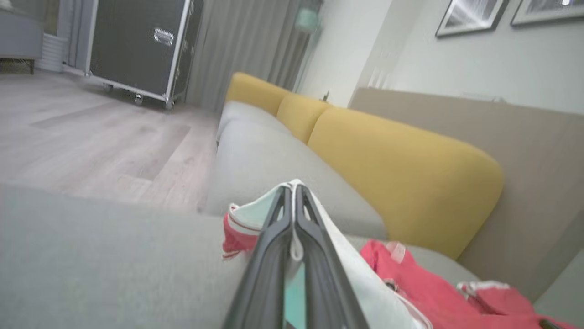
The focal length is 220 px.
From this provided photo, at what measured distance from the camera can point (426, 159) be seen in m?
0.750

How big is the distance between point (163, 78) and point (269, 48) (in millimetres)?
1734

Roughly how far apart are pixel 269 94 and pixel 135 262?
2612 mm

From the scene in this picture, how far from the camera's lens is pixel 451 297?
0.352 m

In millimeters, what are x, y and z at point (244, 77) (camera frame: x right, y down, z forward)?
(-540, -1104, 2551)

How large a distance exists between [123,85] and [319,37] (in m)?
2.388

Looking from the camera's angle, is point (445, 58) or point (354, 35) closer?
point (445, 58)

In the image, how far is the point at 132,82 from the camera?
2.056 meters

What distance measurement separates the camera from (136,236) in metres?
0.276

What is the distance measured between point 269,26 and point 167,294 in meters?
3.684

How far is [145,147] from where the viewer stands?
54.70 inches

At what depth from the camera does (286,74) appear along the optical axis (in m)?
3.467

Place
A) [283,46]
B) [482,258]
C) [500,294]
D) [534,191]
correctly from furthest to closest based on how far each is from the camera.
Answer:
[283,46] > [482,258] > [534,191] > [500,294]

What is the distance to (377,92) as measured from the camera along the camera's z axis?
5.209ft

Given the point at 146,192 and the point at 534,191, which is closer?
the point at 534,191

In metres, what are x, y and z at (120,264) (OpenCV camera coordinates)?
(-0.180, 0.096, 0.228)

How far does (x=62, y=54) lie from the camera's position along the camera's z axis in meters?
2.163

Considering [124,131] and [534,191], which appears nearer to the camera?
[534,191]

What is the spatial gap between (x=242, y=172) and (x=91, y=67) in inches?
89.69

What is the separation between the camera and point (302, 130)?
1.781 meters

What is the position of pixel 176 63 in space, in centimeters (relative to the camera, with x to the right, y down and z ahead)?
(-111.0, -106.8, 212.8)

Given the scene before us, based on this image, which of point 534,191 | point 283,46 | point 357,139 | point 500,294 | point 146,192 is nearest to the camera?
point 500,294

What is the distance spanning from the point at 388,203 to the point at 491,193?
1.077 ft
